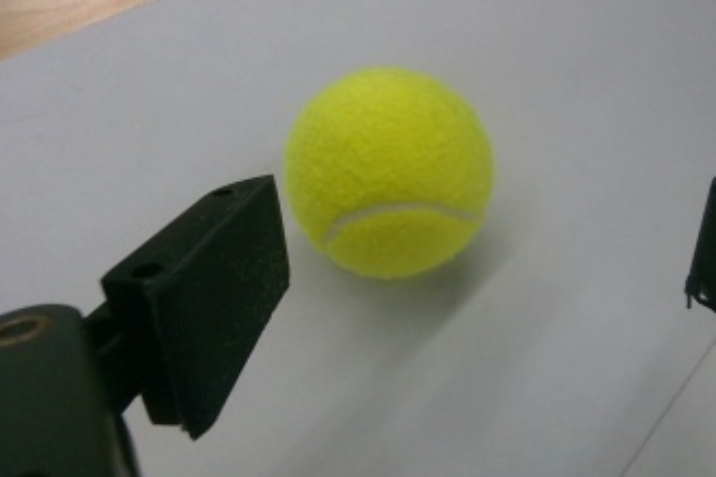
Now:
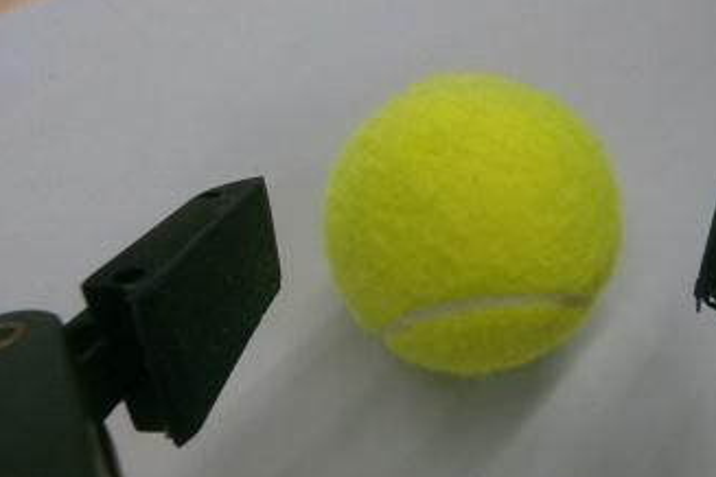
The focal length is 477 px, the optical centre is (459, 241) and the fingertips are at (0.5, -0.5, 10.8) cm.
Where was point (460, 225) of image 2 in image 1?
[365, 155]
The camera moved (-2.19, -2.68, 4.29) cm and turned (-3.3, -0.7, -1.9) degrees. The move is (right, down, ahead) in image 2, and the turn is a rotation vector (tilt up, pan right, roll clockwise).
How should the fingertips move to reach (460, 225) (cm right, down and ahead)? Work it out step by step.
Same point in image 1: (365, 155)
Lens distortion: small
With the camera's turn undone = (365, 155) rotated by (3.3, 0.7, 1.9) degrees = (373, 124)
Disparity in y = 124 − 225 = -101 px
Pixels from centre = 124 − 241 = -117 px
Depth = (focal length × move down − pixels from centre × move ahead) ÷ disparity = (477 × (-2.68) − (-117) × 4.29) ÷ (-101) = (-1278.36 − (-501.93)) ÷ (-101) = -776.43 ÷ (-101) = 7.7 cm
Right of the camera = (x − centre x) × depth ÷ focal length = (460 − 459) × 7.7 ÷ 477 = 0.0 cm
Down from the camera = (y − centre y) × depth ÷ focal length = (225 − 241) × 7.7 ÷ 477 = -0.3 cm
Offset = (right, down, depth) − fingertips = (0.0, -0.3, 7.7) − (0.5, -0.5, 10.8) = (-0.5, 0.2, -3.1) cm
Would closing now pinch that exact spot? maybe
